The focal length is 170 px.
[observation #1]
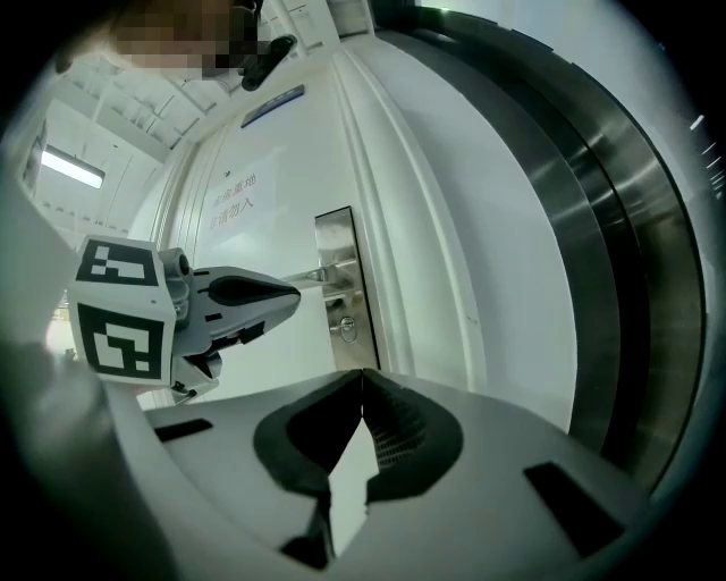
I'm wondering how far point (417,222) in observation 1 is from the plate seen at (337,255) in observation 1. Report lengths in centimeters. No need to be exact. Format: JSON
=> {"value_cm": 13}
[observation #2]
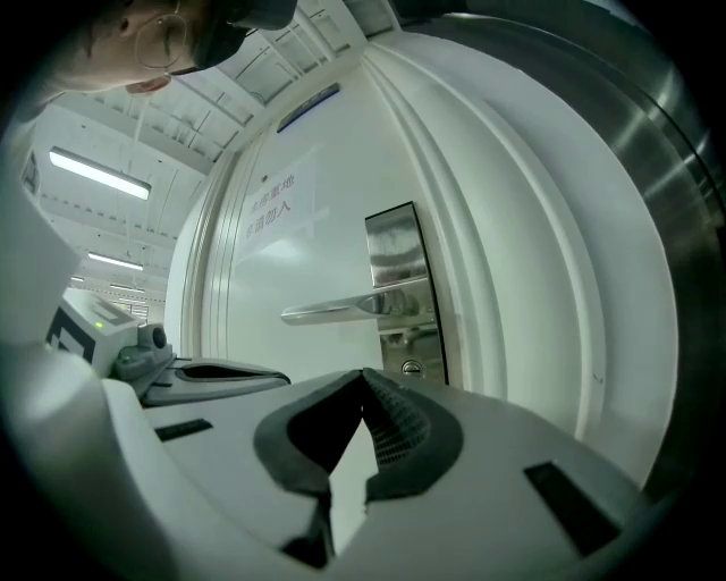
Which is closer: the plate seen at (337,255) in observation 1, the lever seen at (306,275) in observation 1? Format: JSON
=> {"value": "lever"}
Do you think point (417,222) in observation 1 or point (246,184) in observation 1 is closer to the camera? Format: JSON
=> {"value": "point (417,222) in observation 1"}
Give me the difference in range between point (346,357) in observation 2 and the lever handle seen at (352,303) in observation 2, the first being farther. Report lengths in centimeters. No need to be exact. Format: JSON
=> {"value_cm": 6}
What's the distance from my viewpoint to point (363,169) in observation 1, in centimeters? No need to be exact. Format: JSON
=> {"value_cm": 25}
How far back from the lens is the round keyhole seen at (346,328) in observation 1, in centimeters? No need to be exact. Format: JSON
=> {"value_cm": 25}
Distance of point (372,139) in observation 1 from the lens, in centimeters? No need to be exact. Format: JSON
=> {"value_cm": 25}
